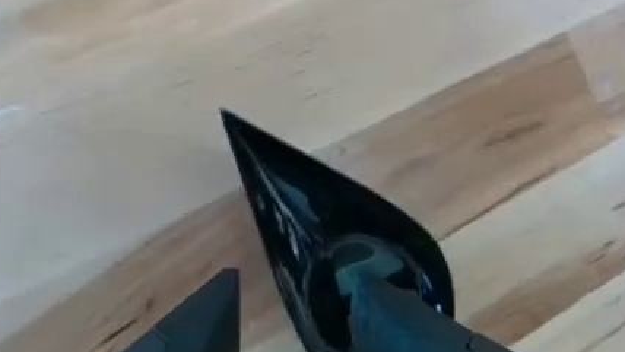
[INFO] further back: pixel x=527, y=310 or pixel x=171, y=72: Pixel x=527, y=310
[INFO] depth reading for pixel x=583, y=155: 18 cm
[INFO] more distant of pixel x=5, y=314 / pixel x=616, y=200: Pixel x=616, y=200
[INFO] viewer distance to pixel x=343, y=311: 11 cm
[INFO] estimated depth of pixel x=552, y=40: 18 cm
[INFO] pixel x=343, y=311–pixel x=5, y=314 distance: 9 cm
